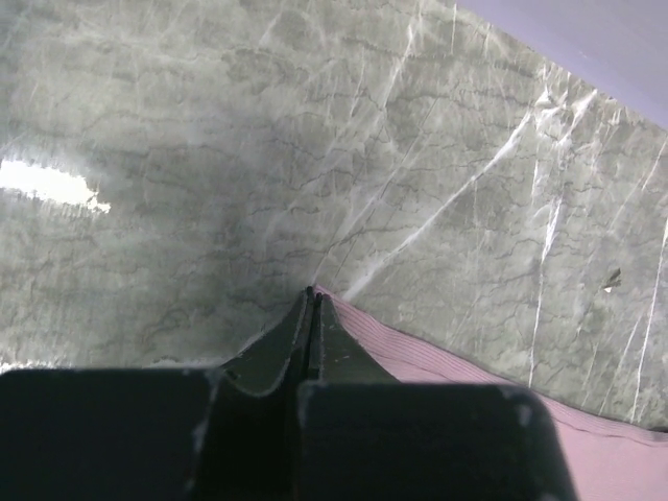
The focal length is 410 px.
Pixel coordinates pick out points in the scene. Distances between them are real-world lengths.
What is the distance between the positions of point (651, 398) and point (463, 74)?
9.61 inches

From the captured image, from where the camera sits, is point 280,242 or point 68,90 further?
point 280,242

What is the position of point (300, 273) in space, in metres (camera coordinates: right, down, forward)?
(-0.012, 0.008, 0.152)

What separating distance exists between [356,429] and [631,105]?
10.01 inches

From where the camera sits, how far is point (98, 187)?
12.2 cm

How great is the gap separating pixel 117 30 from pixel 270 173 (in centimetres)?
6.1

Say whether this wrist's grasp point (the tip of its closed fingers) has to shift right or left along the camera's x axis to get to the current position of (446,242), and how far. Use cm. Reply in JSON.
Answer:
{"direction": "right", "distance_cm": 5.5}

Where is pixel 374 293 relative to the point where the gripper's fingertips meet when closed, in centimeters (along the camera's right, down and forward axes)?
(2.3, -0.1, 1.6)

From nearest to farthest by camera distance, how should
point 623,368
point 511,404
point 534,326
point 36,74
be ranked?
point 511,404 < point 36,74 < point 534,326 < point 623,368

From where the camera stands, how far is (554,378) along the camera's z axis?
219mm

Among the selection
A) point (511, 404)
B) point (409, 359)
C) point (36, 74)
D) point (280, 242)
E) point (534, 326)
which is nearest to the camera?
point (511, 404)

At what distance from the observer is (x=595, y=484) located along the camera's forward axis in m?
0.246

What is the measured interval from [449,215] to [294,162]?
0.236 ft

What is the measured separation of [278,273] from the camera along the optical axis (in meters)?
0.148

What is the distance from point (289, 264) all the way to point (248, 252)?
16mm

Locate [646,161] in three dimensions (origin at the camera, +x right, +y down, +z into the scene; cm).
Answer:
(17.4, -5.1, 22.4)

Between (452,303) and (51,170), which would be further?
(452,303)

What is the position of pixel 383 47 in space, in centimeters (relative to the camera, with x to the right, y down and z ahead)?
(1.9, -7.7, 15.2)

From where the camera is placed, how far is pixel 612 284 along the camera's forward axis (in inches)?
8.93

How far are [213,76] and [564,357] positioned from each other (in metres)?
0.218

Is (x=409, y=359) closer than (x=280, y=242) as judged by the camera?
No

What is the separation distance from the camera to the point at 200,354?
0.462 ft

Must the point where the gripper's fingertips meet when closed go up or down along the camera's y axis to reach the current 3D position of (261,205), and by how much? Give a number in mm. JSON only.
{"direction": "up", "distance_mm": 34}

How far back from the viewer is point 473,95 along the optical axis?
17.1 cm

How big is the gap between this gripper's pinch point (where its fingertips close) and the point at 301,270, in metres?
0.013

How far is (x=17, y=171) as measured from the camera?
0.371 feet

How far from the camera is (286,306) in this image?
15.1 cm
